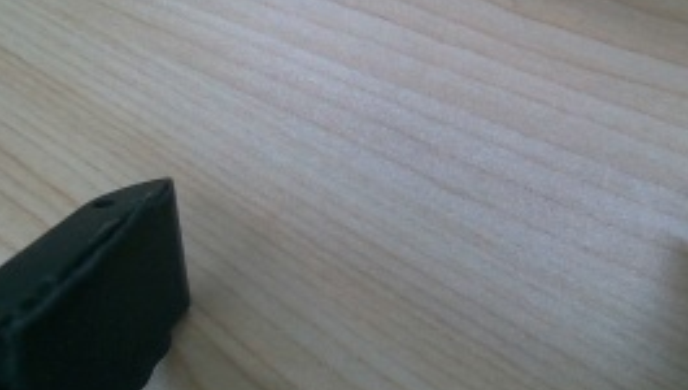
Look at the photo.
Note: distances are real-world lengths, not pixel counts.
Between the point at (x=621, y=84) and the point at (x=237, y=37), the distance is 0.083 m.
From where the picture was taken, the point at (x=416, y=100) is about 0.114 m away.
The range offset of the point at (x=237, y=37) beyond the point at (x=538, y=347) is 0.031 m.
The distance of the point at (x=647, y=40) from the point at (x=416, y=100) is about 0.053 m.
